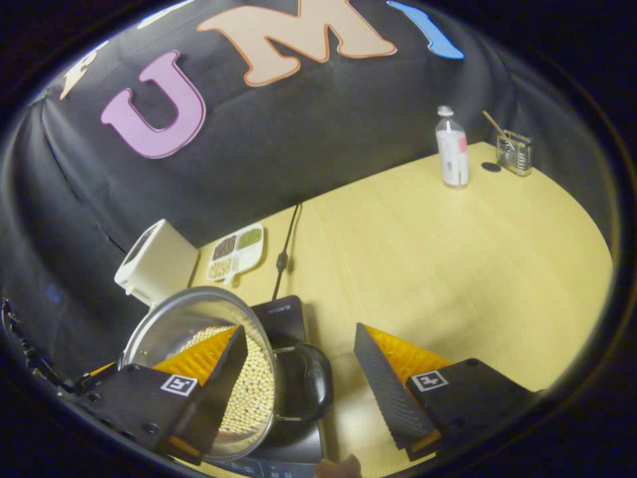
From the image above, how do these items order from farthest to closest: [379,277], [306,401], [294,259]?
[294,259] → [379,277] → [306,401]

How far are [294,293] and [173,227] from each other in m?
0.411

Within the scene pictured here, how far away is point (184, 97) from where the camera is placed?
0.278m

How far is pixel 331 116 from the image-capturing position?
381 millimetres

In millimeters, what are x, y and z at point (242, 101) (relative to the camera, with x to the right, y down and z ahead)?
(-143, -315, 325)

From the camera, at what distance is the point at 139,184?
373 mm

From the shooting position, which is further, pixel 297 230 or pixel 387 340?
pixel 297 230

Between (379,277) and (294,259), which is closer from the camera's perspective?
(379,277)

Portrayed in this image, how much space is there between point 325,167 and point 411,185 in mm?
202

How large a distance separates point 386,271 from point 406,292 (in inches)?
1.99

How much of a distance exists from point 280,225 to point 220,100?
35.4 cm

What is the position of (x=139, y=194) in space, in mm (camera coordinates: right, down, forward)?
(-449, -133, 390)

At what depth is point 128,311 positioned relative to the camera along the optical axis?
1.598 feet

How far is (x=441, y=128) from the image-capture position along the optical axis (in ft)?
0.978

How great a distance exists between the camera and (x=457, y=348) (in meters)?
0.185

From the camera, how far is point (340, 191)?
0.513 meters

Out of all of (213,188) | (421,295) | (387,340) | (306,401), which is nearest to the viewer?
(387,340)

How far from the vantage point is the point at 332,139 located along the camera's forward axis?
422 millimetres

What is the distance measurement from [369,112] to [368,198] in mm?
224

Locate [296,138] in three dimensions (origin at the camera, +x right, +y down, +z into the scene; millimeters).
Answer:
(-41, -244, 409)

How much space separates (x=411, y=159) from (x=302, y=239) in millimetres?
373

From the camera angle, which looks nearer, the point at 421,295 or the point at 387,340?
the point at 387,340

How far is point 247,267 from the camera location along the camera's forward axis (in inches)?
15.78
